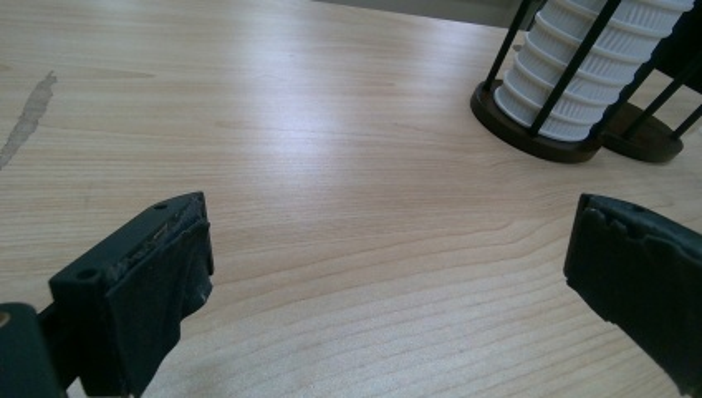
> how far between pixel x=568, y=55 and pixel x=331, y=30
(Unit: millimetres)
about 216 millimetres
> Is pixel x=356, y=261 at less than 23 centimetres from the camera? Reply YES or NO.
YES
